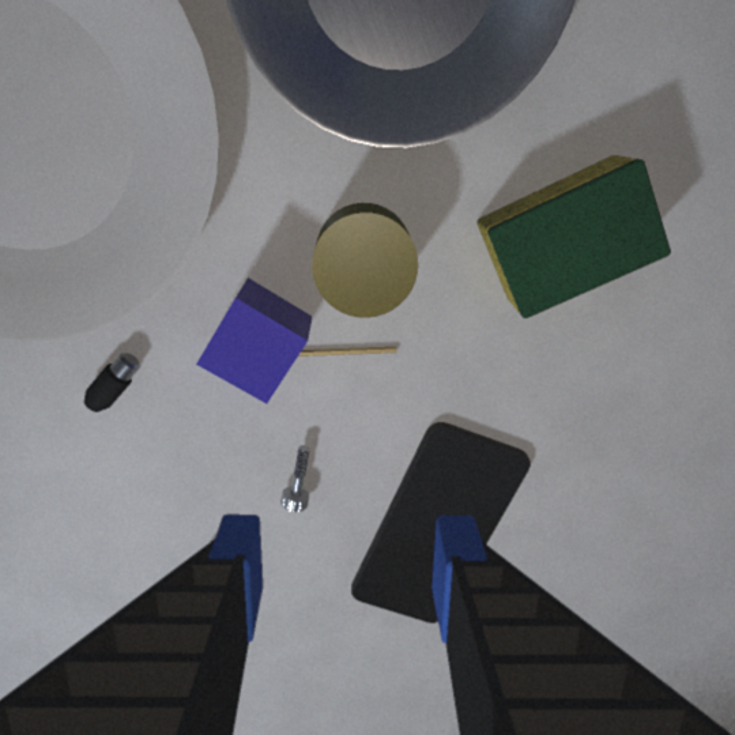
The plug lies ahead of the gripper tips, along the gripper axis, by 25.9 cm.
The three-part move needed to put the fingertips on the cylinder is 0.7 cm to the right, 1.3 cm up and 23.5 cm forward.
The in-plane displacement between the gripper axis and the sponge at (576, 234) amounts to 12.1 cm to the right and 2.7 cm up.
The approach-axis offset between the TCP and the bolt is 26.7 cm.
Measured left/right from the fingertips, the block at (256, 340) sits 5.2 cm to the left.
